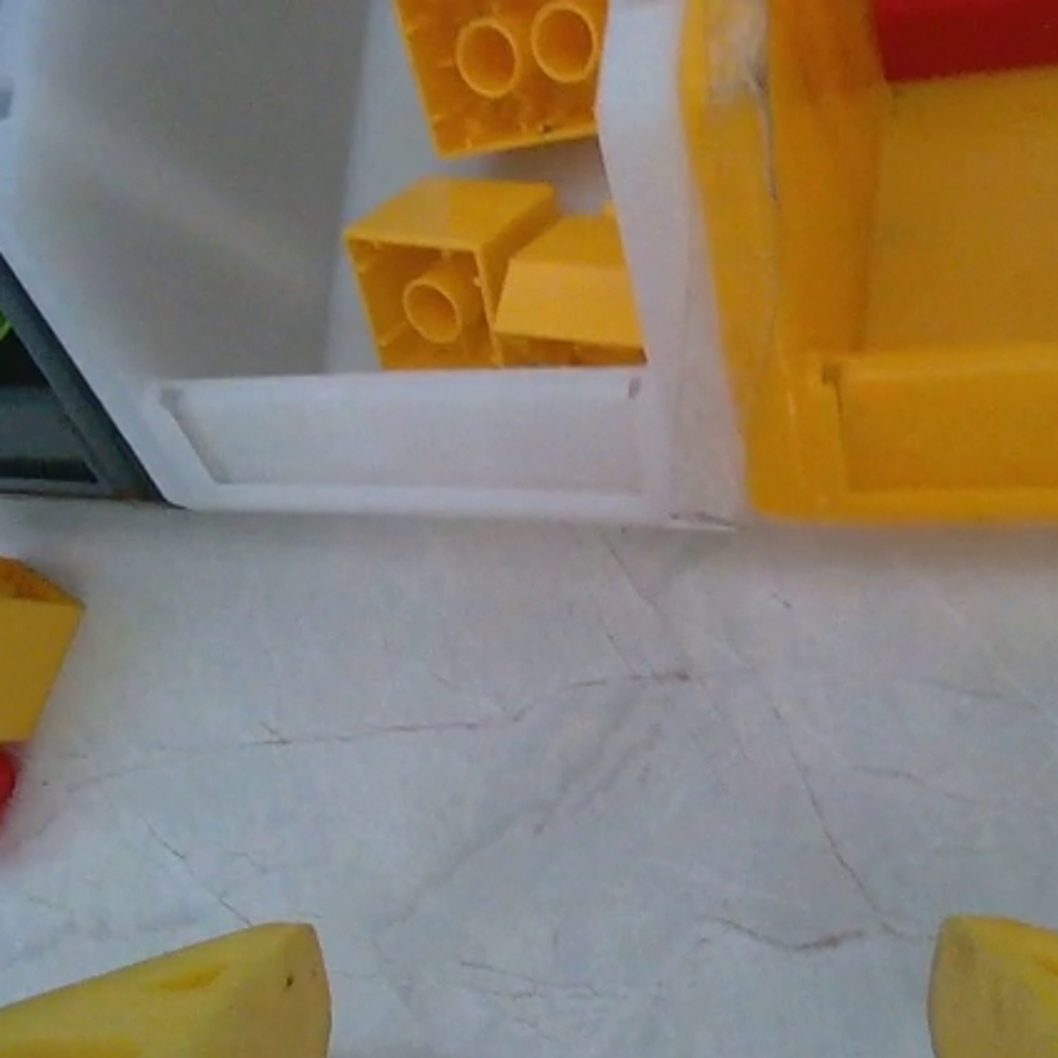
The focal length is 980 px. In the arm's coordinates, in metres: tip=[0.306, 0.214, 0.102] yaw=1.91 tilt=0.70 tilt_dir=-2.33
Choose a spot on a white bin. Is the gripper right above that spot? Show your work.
White bin: at (180, 150)
Going straight down, the gripper lands at: (804, 868)
Offset right in the picture ≈ -0.105 m
Offset up in the picture ≈ 0.137 m
Picture right, in the arm's axes = (cos(yaw), sin(yaw)) = (cos(1.91), sin(1.91)) = (-0.333, 0.943)
Picture up, in the arm's axes = (-sin(yaw), cos(yaw)) = (-0.943, -0.333)
Move = offset right × picture right + offset up × picture up = -0.105 × (-0.333, 0.943) + 0.137 × (-0.943, -0.333) = (-0.094, -0.145) m
New position = tip + move = (0.306, 0.214) + (-0.094, -0.145) = (0.212, 0.069) m
Distance to move = √((-0.094)² + (-0.145)²) = 0.173 m
Lined up (within 0.02 m)? 0.173 ≥ 0.02, so no
